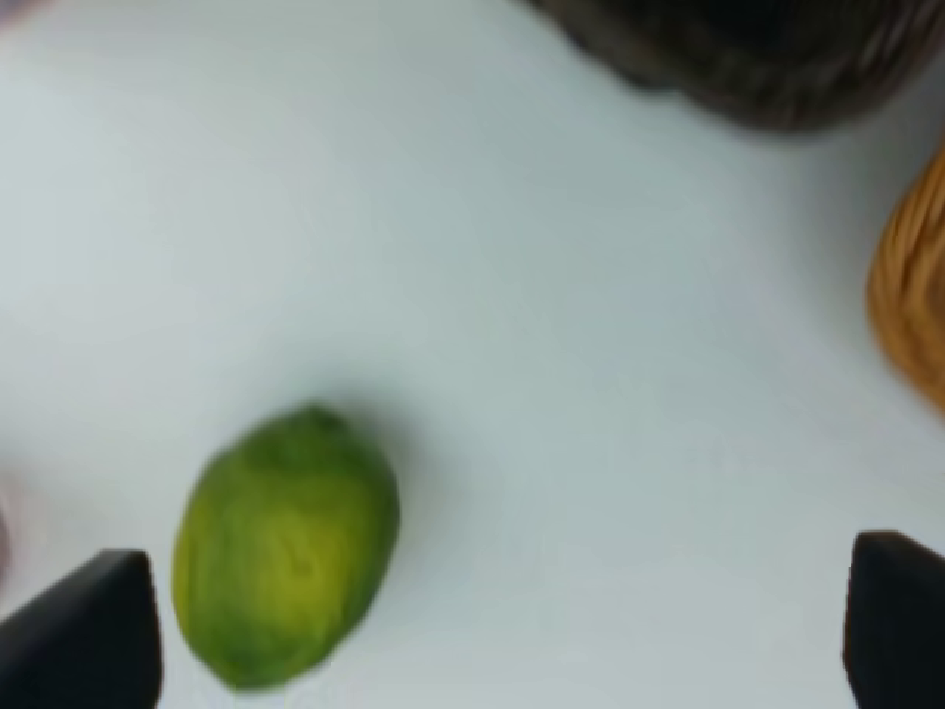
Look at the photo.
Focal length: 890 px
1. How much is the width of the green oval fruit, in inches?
About 2.9 inches.
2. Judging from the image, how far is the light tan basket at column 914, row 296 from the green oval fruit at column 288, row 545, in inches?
About 6.9 inches.
